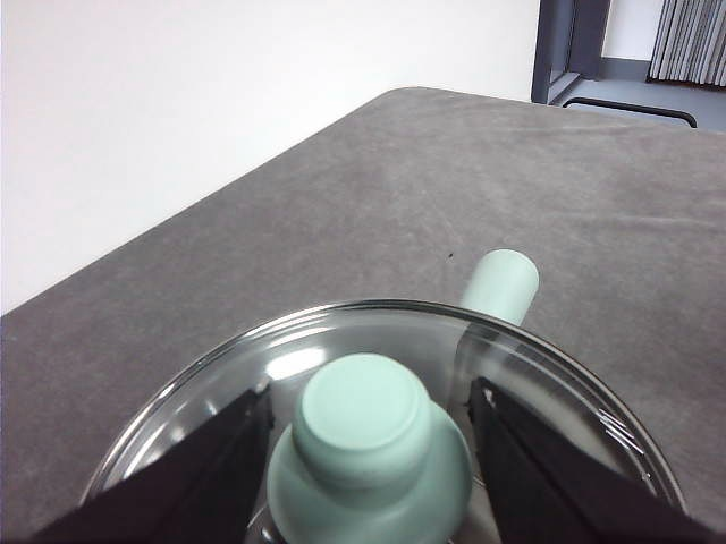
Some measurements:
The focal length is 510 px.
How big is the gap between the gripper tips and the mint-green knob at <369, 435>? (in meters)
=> 0.016 m
